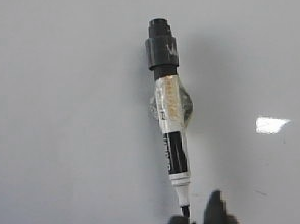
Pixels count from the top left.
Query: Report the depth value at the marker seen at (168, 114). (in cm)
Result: I'd estimate 33.9 cm.
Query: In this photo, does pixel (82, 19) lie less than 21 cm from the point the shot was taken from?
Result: no
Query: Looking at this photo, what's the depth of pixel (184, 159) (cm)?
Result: I'd say 33.5 cm.
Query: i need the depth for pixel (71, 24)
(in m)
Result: Around 0.383 m.
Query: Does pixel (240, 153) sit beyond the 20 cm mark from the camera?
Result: yes
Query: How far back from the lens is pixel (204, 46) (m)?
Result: It's 0.369 m away.
